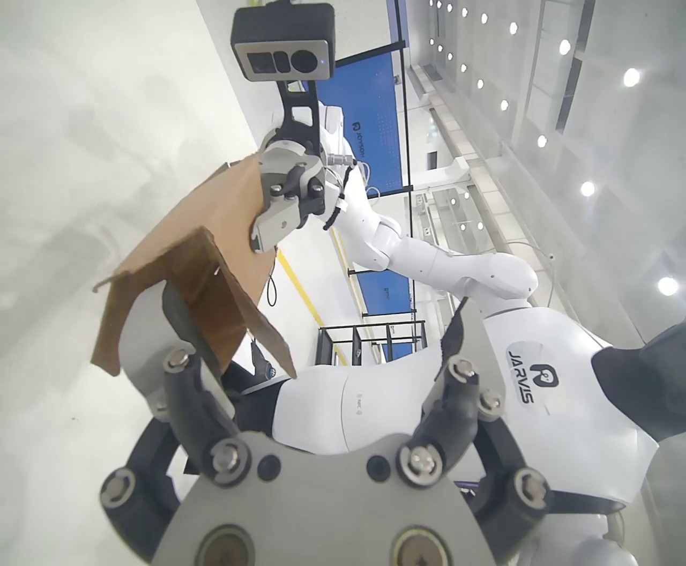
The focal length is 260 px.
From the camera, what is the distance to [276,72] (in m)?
0.18

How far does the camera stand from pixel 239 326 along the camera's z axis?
0.540 ft

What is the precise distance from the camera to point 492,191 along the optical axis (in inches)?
189.98

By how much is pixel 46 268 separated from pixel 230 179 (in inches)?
7.82

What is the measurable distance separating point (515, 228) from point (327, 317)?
3.92 meters

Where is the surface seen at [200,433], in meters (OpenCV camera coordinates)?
(-0.031, 0.036, 0.061)

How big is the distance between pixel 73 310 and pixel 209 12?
212.1 centimetres

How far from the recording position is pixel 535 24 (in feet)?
10.56

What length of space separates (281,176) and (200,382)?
0.18m

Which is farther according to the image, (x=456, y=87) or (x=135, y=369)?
(x=456, y=87)

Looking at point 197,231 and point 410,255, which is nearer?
point 197,231

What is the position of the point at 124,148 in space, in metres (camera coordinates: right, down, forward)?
(-0.237, -0.163, 0.284)

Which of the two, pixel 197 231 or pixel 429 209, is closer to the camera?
pixel 197 231

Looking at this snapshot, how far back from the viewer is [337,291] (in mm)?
3625

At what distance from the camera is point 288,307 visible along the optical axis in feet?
6.92

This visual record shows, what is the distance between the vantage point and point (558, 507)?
28.7 centimetres

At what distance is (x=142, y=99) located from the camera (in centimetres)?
31.0
